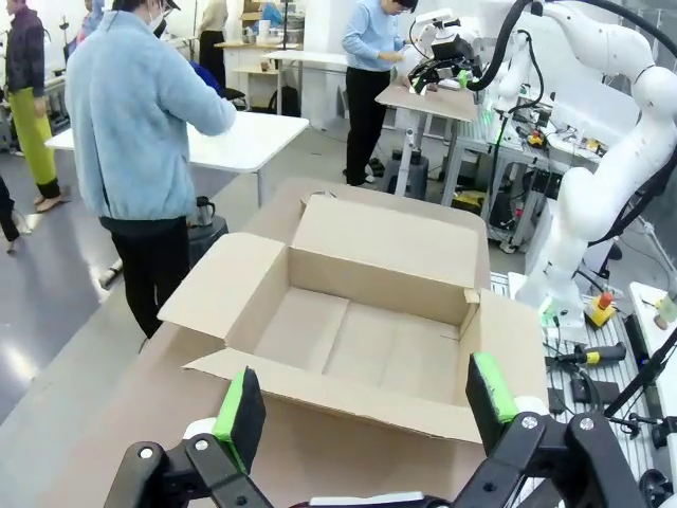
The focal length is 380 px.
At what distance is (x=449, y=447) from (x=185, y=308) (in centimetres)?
44.8

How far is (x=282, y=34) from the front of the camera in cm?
389.7

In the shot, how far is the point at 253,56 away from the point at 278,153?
1.510 meters

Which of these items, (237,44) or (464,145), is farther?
(237,44)

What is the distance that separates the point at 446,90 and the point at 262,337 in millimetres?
2461

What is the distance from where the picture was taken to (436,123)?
4044 mm

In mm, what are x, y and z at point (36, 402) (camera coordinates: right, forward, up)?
(-1359, 1268, -658)

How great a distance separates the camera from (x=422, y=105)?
2063 mm

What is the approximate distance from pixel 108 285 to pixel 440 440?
6.552 feet

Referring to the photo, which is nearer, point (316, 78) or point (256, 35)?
point (316, 78)

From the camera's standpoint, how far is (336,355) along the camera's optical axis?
2.083 feet

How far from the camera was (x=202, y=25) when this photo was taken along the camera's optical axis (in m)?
3.648

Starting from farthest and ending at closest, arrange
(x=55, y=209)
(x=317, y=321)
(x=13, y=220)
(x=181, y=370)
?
(x=55, y=209), (x=13, y=220), (x=317, y=321), (x=181, y=370)

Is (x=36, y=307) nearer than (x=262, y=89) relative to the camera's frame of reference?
Yes

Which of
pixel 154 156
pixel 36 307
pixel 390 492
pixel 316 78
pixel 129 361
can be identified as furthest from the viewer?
pixel 316 78

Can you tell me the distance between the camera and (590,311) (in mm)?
912

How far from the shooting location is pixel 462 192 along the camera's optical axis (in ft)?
9.172

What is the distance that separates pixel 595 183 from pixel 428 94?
1883 millimetres

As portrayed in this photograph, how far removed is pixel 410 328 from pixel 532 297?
0.427m

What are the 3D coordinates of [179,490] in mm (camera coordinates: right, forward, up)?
(-47, 94, -70)

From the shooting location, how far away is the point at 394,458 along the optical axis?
49.4cm

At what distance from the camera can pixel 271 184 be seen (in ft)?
9.830

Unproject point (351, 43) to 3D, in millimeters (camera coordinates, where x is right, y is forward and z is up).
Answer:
(98, 2081, 1297)
